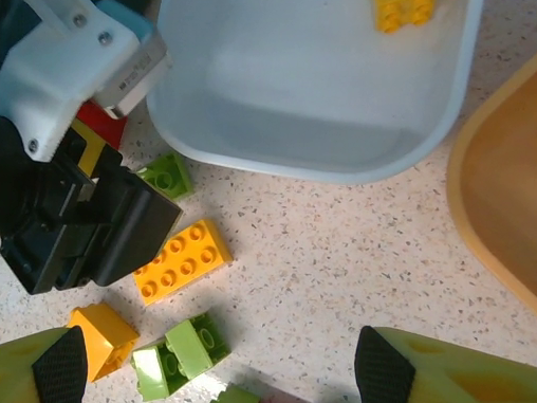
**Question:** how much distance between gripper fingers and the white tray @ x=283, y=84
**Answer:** About 21.5 cm

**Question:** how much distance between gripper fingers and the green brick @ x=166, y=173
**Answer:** About 20.5 cm

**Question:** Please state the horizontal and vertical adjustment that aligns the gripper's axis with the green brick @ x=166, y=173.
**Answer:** 3.5 cm to the left, then 4.4 cm down

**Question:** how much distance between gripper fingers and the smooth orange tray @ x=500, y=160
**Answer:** About 20.9 cm

